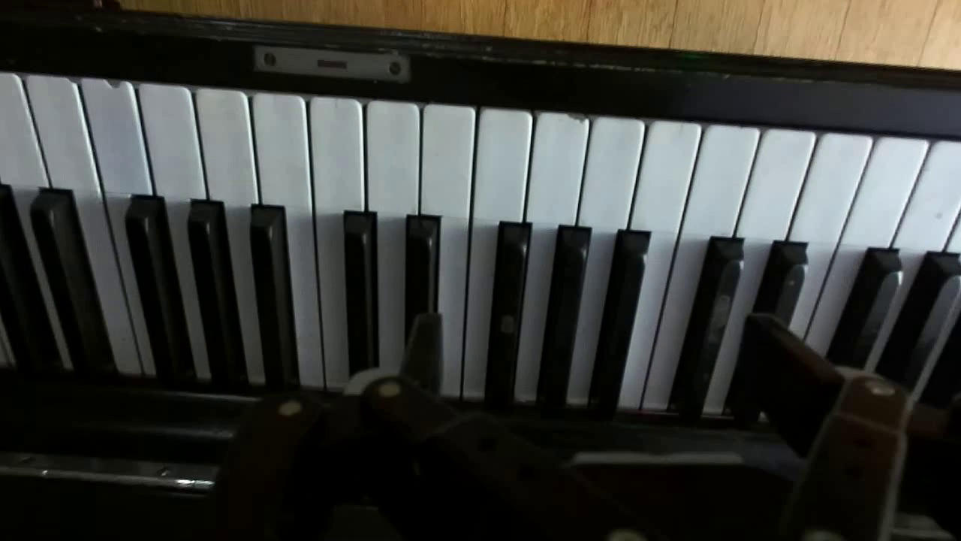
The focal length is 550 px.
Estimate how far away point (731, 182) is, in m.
0.233
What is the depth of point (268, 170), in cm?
23.7
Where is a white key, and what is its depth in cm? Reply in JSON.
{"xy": [729, 143], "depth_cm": 22.7}
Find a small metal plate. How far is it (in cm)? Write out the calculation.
Pixel: (381, 66)
Edges: (254, 57), (409, 68)
Span in the image = √((409 - 254)² + (68 - 57)²) = 155 px
Physical span ≈ 6.7 cm
Depth = focal length · physical span / span in the image = 550 · 6.7 / 155 = 23.8 cm
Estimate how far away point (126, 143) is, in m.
0.234
